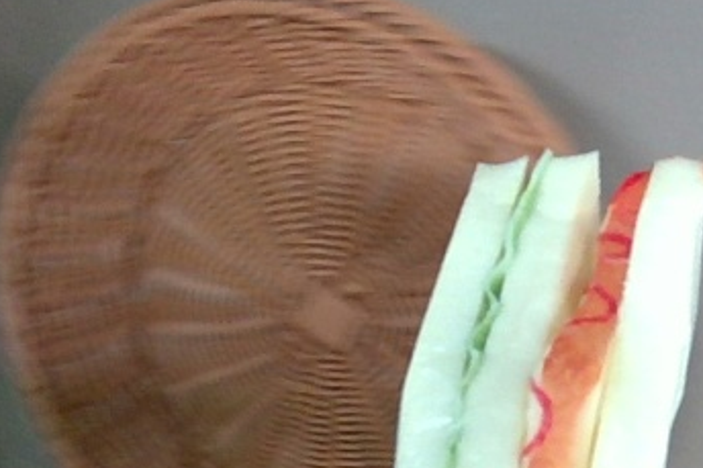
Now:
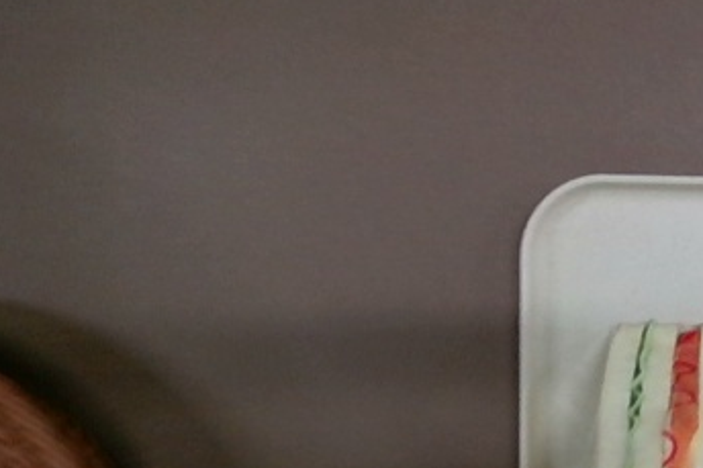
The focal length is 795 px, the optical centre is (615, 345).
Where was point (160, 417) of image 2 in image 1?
hidden
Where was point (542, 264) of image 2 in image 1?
out of view
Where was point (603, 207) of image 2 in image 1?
out of view
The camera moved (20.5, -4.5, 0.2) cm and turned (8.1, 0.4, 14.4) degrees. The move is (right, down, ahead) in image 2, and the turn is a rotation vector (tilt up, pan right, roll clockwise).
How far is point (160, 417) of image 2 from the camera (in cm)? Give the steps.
In image 1: hidden, so can't triangulate
Estimated depth ≈ 37.2 cm
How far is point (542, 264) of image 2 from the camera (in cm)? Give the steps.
In image 1: out of view, so can't triangulate
Estimated depth ≈ 34.6 cm
